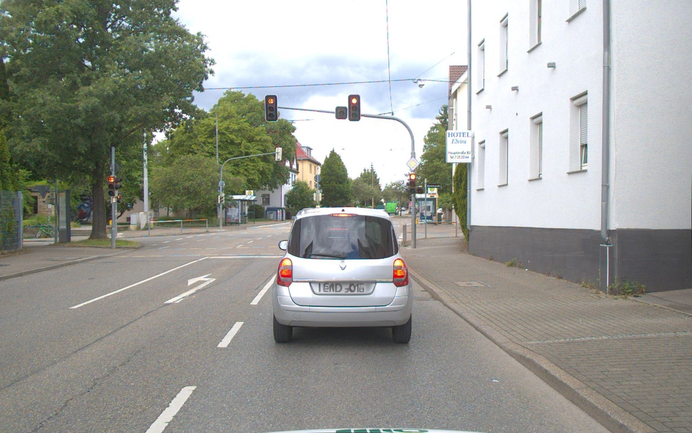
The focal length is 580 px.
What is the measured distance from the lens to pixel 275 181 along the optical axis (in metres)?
71.7

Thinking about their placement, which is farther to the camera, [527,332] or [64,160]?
[64,160]

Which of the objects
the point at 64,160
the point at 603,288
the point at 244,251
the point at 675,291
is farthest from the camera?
the point at 64,160

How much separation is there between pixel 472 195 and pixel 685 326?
40.3 feet

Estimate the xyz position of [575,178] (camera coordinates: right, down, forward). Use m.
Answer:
(4.44, -0.64, 11.55)

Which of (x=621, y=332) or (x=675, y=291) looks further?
(x=675, y=291)

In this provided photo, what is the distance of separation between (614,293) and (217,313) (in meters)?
6.59

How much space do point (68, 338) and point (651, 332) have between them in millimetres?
7042

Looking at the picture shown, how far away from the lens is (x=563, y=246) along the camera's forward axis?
12162mm

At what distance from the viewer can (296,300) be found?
645cm

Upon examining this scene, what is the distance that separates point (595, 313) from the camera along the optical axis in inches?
325

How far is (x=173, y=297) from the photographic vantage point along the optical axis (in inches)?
417

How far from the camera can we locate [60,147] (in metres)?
25.8

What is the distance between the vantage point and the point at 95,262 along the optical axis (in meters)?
19.1

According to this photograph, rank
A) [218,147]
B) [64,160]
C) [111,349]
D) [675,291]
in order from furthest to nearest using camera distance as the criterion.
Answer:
[218,147] → [64,160] → [675,291] → [111,349]

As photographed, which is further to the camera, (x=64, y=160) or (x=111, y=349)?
(x=64, y=160)

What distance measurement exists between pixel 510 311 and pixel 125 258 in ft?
50.0

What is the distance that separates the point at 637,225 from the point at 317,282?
6.30 m

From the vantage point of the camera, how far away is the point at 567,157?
38.9ft

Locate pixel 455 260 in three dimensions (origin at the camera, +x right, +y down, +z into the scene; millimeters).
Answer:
(3054, 1323, 17054)

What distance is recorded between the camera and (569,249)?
11.9m

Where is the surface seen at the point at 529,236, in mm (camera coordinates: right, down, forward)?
(4310, 533, 14087)

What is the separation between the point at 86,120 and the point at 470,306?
66.0 feet
